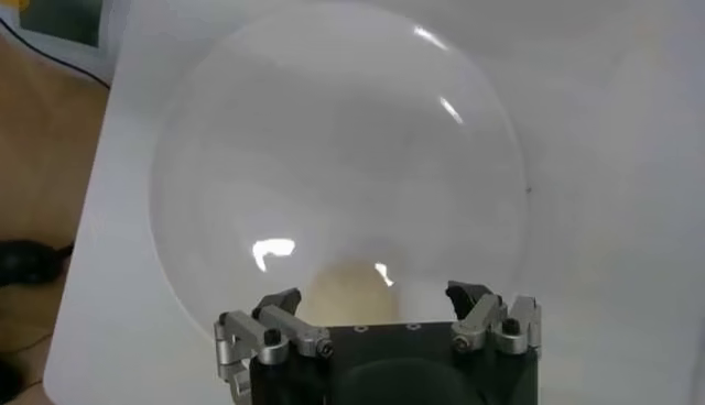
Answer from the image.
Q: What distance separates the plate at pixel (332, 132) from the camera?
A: 13 in.
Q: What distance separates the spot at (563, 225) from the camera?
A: 14 in.
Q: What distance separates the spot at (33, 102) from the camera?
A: 38 in.
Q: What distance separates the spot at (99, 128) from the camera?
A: 39 in.
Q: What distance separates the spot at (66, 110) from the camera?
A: 39 in.
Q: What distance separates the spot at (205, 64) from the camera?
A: 11 in.
